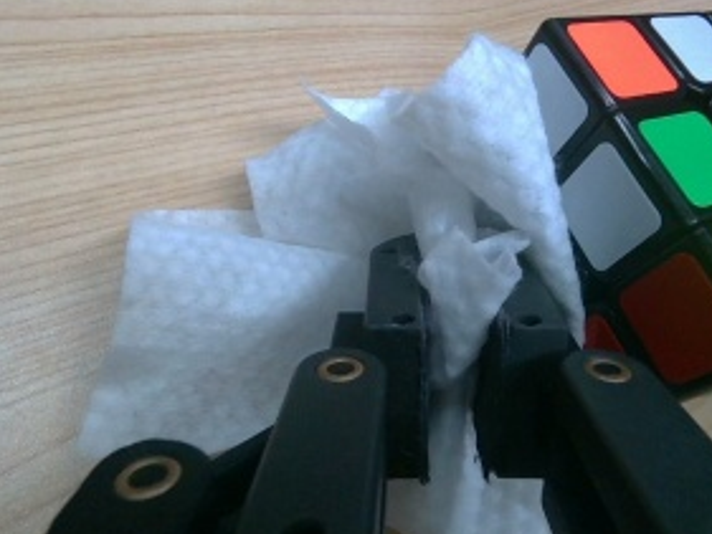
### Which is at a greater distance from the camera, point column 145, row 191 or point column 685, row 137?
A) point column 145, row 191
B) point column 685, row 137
A

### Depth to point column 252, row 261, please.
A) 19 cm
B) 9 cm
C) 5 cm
B

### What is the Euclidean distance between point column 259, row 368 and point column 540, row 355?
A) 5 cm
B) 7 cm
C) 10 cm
A

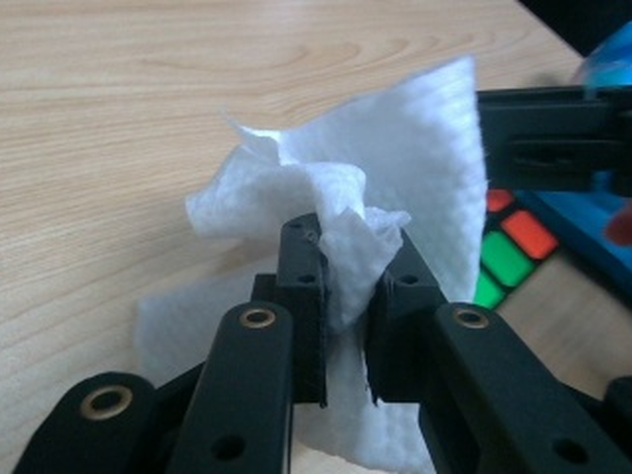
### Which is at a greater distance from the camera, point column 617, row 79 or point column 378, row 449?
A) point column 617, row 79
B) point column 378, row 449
A

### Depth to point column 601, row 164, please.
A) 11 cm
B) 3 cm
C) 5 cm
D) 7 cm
A

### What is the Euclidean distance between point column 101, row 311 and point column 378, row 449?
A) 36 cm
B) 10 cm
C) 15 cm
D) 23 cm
B

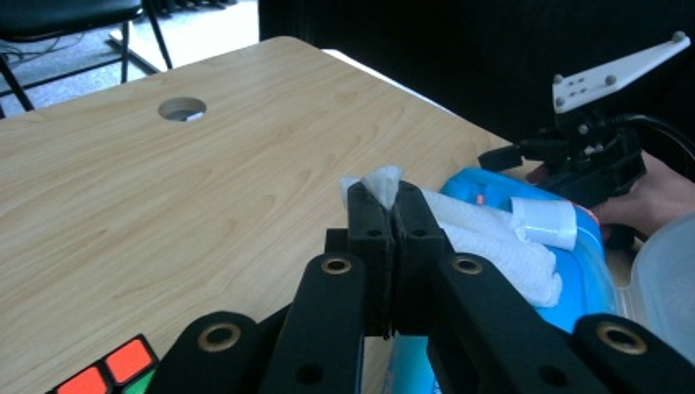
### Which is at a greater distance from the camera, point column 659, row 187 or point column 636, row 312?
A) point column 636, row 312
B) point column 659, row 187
B

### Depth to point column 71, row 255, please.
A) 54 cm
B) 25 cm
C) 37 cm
B

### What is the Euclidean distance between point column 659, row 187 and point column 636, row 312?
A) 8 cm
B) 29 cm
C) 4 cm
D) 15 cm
D

